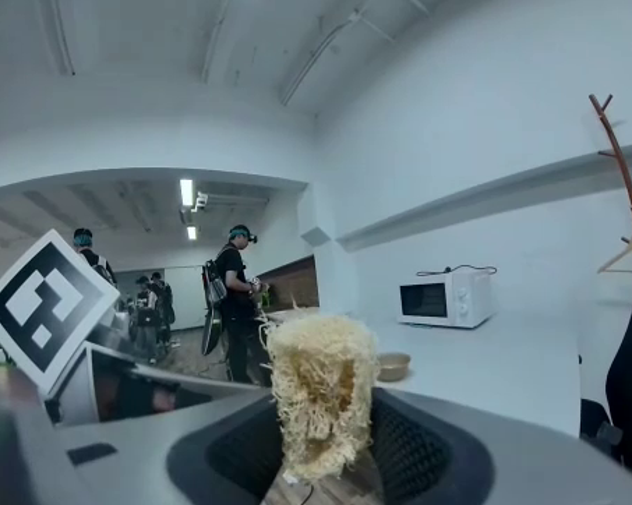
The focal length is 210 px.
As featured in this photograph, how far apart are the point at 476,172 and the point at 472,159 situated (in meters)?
0.081

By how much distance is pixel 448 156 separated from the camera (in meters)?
1.134

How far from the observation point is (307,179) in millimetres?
2245

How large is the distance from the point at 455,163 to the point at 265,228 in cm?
348.3

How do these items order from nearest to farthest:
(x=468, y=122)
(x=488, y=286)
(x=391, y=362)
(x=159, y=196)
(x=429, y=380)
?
(x=429, y=380)
(x=391, y=362)
(x=488, y=286)
(x=468, y=122)
(x=159, y=196)

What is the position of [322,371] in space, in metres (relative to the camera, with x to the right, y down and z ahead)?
(0.003, 0.055, 0.087)

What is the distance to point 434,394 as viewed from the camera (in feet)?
1.145

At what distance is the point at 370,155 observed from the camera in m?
1.721

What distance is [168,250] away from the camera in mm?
5248

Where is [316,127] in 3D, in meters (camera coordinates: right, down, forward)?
(-0.009, -1.545, 2.473)

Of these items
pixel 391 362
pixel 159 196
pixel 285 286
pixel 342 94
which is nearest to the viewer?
pixel 391 362

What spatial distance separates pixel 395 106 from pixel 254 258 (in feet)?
13.034

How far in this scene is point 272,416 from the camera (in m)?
0.081

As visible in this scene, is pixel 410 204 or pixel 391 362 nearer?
pixel 391 362

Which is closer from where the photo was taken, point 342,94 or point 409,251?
point 409,251

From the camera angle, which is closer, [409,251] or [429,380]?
[429,380]

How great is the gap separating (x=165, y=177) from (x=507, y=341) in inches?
99.13

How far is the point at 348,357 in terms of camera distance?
0.089 m

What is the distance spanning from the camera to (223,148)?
183.3 cm

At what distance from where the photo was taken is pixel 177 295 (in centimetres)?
487.9

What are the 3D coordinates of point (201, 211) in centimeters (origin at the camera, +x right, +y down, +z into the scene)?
(-249.1, -95.0, 435.8)

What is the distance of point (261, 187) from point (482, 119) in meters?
3.691

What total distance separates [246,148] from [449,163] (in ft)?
5.734
